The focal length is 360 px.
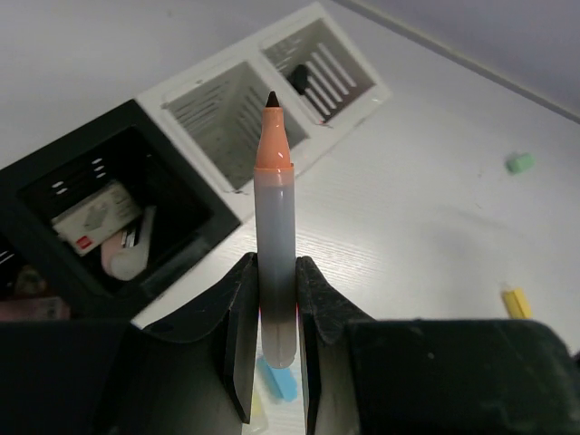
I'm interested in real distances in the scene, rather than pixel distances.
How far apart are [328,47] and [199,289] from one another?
0.813 feet

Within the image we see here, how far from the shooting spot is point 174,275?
20.3cm

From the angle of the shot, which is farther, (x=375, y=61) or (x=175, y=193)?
(x=375, y=61)

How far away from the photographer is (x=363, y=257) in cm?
40.8

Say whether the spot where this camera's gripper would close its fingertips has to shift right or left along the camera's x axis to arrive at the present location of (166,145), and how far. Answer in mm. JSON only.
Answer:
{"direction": "left", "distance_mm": 73}

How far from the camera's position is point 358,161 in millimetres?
441

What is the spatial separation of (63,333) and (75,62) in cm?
39.8

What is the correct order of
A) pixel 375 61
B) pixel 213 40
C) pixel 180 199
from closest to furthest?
pixel 180 199 < pixel 213 40 < pixel 375 61

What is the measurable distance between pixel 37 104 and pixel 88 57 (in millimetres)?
70

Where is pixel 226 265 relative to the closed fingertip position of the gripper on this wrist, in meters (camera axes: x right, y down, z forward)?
(-0.059, 0.026, 0.197)

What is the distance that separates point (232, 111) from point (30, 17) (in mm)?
221

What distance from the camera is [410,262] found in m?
0.431

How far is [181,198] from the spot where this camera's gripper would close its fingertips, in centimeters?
12.5

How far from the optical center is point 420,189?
1.535ft

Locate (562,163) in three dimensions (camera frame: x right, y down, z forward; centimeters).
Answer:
(46.8, -10.2, 60.8)

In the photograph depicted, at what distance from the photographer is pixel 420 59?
0.536 m

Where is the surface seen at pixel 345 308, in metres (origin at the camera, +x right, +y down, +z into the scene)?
(0.013, 0.021, 0.086)

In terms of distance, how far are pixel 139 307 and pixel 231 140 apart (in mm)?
205

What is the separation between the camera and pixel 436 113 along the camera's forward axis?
519 millimetres

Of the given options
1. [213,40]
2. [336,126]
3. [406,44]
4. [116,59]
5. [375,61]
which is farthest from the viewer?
[406,44]

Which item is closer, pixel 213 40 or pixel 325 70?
pixel 325 70

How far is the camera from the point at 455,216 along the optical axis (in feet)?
1.575

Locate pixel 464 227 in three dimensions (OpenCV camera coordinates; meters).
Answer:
(0.234, 0.007, 0.480)

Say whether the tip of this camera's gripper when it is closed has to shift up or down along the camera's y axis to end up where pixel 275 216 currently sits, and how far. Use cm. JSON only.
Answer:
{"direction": "up", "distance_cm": 1.8}

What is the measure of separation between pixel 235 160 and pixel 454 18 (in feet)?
1.467

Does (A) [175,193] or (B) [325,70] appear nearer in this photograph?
(A) [175,193]

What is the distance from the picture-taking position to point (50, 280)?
0.180 m
